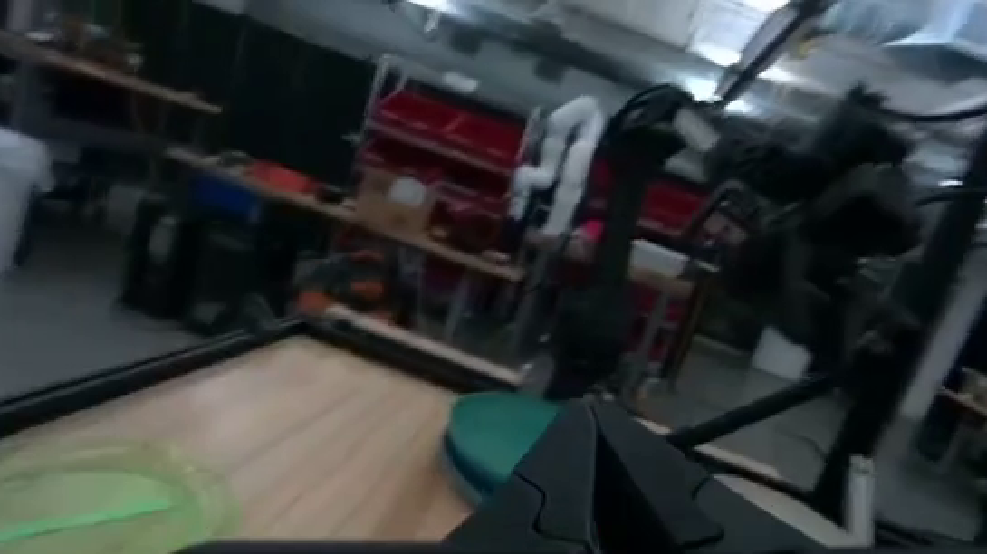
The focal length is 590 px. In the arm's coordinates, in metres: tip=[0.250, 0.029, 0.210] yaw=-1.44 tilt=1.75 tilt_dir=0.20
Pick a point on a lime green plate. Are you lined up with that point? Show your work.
Lime green plate: pixel (73, 520)
Going straight down, the gripper lands: below the picture
Offset right in the picture ~ -0.212 m
Offset up in the picture ~ 0.194 m
Picture right, in the arm's axes = (cos(yaw), sin(yaw)) = (cos(-1.44), sin(-1.44)) = (0.130, -0.991)
Picture up, in the arm's axes = (-sin(yaw), cos(yaw)) = (0.991, 0.130)
Move = offset right * picture right + offset up * picture up = -0.212 * (0.130, -0.991) + 0.194 * (0.991, 0.130) = (0.165, 0.235) m
Target = tip + move = (0.250, 0.029) + (0.165, 0.235) = (0.415, 0.264) m
Length of the move = sqrt(0.165**2 + 0.235**2) = 0.287 m
Lined up (within 0.02 m)? 0.287 >= 0.02, so no
